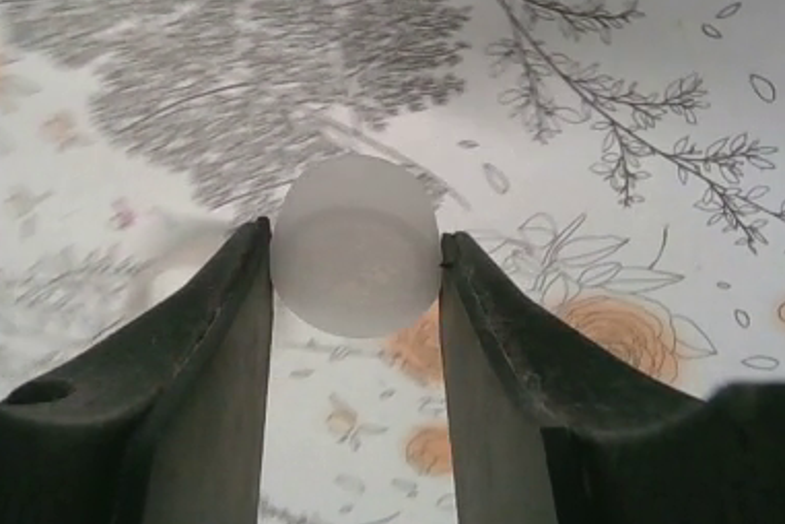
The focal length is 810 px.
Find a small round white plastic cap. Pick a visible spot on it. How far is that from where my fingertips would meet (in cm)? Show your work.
Where the fingertips would meet: pixel (359, 247), depth ≈ 14.9 cm
Small round white plastic cap: pixel (357, 250), depth ≈ 13.9 cm
Forward = object depth - fingertip depth = 13.9 - 14.9 = -1.0 cm
Right of the fingertips ≈ 0.0 cm
Down from the fingertips ≈ -0.1 cm
Straight-line distance = √(forward² + right² + down²) = √((-1.0)² + 0.0² + (-0.1)²) = 1.0 cm
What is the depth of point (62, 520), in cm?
5.3
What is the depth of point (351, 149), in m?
0.200
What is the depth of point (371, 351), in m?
0.224
